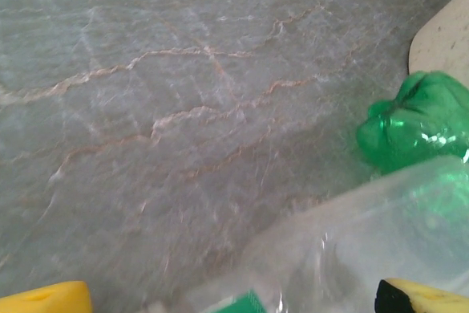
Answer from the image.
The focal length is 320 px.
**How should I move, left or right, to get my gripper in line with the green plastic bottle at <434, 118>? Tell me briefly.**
From what I can see, right.

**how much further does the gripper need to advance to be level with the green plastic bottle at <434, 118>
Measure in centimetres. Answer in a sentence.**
It's 9.3 cm.

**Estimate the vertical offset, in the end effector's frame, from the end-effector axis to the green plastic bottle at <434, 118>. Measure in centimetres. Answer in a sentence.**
Nudge it 3.0 cm up.

